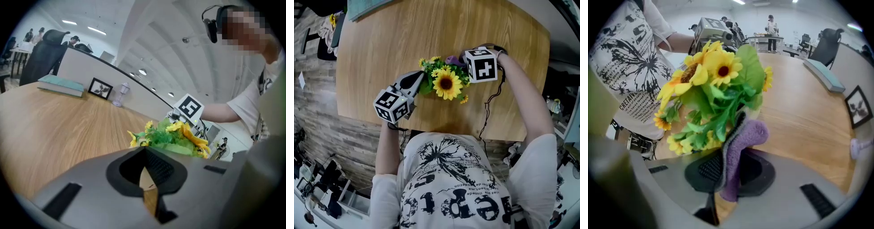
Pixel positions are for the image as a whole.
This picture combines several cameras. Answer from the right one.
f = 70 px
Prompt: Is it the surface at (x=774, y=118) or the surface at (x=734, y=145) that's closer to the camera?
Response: the surface at (x=734, y=145)

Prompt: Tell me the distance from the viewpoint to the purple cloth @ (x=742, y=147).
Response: ~80 millimetres

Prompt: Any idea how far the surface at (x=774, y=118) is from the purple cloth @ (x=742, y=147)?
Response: ~121 millimetres

